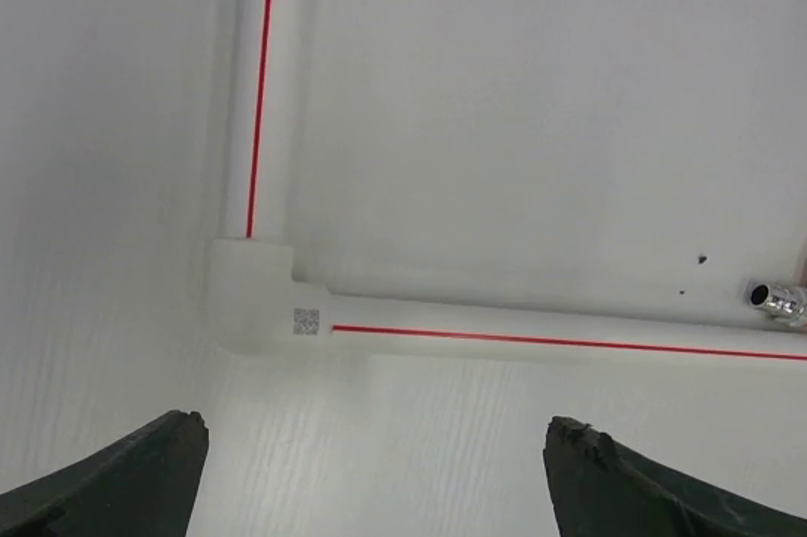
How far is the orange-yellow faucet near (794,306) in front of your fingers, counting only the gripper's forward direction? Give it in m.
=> 0.146
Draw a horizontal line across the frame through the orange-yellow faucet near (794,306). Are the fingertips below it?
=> yes
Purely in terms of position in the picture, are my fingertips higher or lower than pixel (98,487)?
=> higher
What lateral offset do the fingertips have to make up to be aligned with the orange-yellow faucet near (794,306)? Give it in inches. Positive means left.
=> -9.2
